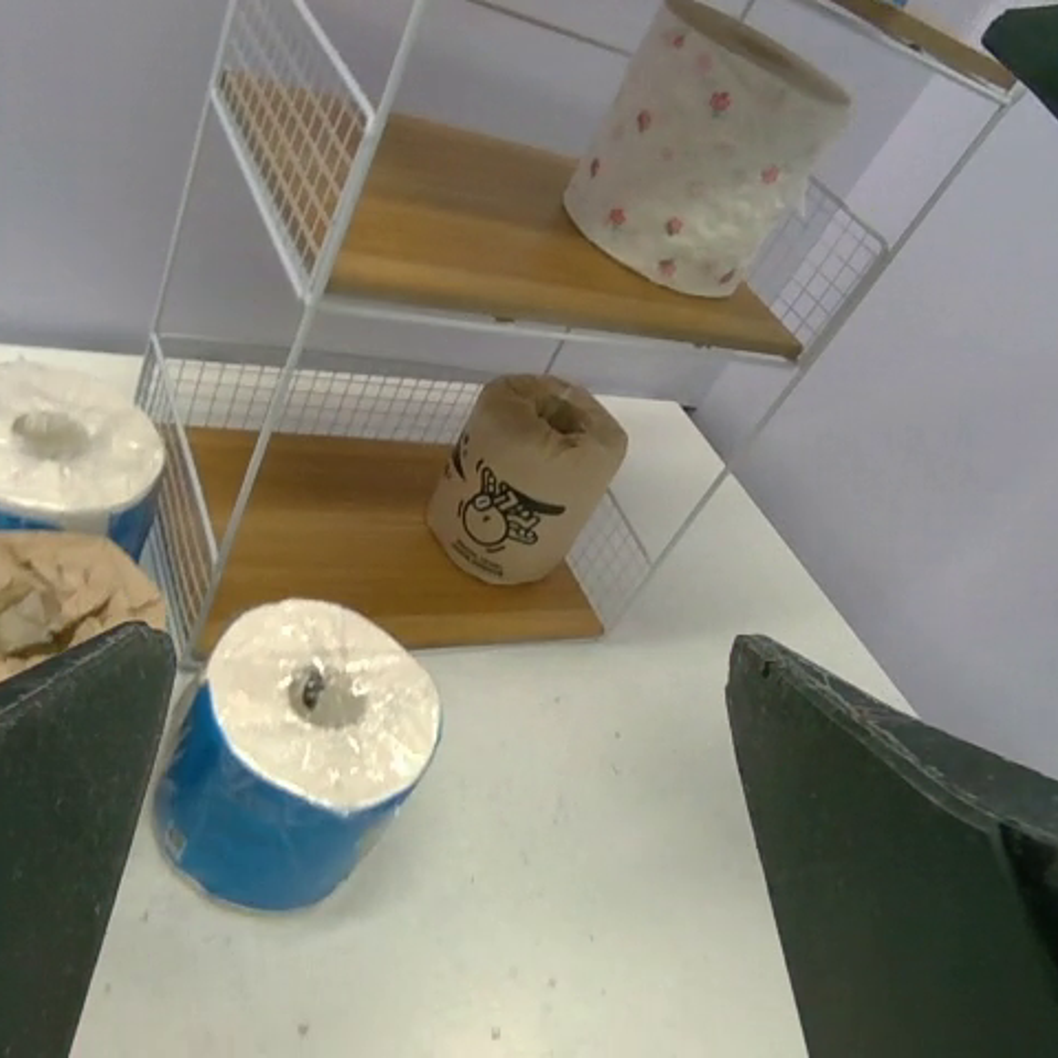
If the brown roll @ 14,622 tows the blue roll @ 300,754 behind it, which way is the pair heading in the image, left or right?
left

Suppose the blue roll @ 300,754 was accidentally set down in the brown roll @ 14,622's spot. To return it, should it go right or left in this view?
right

